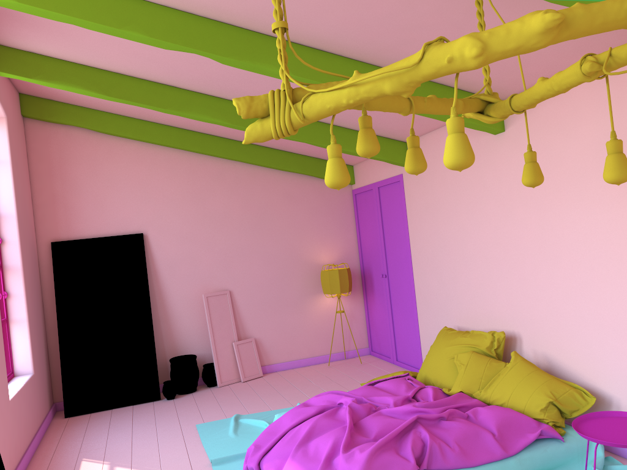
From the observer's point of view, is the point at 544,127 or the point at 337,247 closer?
the point at 544,127

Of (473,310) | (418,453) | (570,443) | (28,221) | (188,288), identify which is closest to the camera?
(418,453)

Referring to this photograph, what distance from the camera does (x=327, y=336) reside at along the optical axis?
27.0 ft

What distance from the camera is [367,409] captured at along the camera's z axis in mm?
4461

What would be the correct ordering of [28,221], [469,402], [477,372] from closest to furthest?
[469,402] → [477,372] → [28,221]

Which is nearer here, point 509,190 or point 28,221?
point 509,190

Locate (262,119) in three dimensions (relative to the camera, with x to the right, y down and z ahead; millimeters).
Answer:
(-206, -496, 2213)

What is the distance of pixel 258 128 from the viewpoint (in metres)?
2.21

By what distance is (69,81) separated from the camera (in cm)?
551

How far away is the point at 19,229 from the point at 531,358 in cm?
552

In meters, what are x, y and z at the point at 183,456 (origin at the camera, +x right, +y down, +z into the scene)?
(-1.20, 1.98, 5.00)

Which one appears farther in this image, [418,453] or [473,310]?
[473,310]

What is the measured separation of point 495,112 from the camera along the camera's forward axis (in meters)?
2.78

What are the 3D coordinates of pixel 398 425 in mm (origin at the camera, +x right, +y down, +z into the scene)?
(645, 1402, 4127)

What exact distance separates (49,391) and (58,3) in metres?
4.95

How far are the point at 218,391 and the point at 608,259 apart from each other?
5.02 m

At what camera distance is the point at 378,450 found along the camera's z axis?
364 cm

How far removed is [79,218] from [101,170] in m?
0.70

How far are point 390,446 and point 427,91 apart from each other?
9.55 feet

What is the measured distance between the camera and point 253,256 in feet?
26.0

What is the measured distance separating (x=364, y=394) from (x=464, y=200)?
7.34ft

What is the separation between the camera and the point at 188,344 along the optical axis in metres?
7.60

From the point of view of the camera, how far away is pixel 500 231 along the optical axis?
16.9 ft
